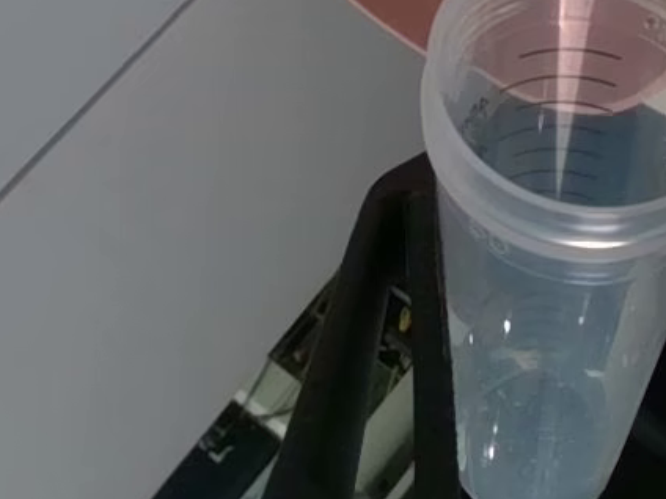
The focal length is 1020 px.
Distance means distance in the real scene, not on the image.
d(the point at (19,355), the point at (140,18))	16.9 centimetres
d(the point at (193,206), the point at (43,244))	10.1 centimetres
d(the point at (131,248), the point at (77,452))	14.6 centimetres
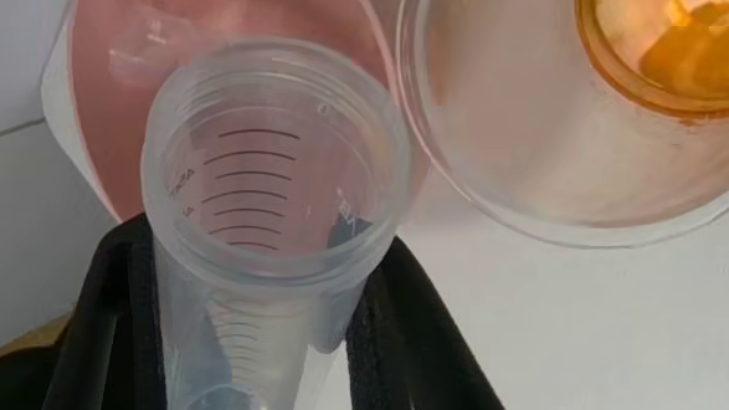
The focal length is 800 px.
d(the pink bowl at (144,34), the point at (547,382))	20.7 centimetres
d(the point at (25,275), the point at (63,273))	6.8 centimetres
d(the point at (383,314), the point at (681,236))	19.9 centimetres
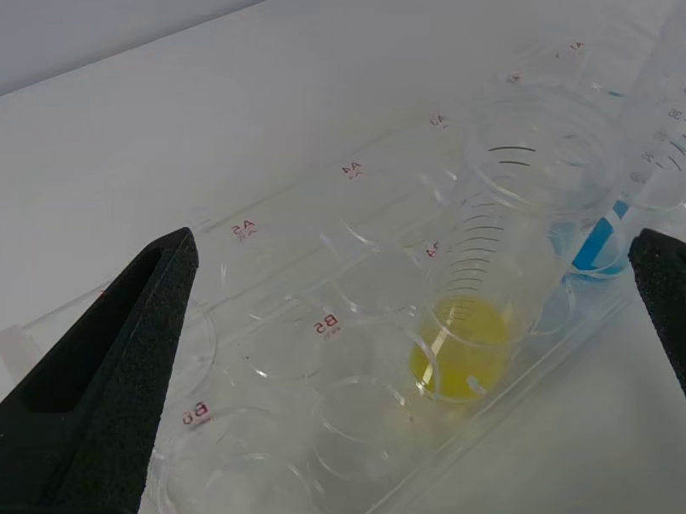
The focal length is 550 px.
d(the point at (653,427), the point at (375,353))	10.9 centimetres
d(the point at (472,73), the point at (606,24))	11.3 centimetres
d(the point at (273,367), the point at (427,114))	15.8 centimetres
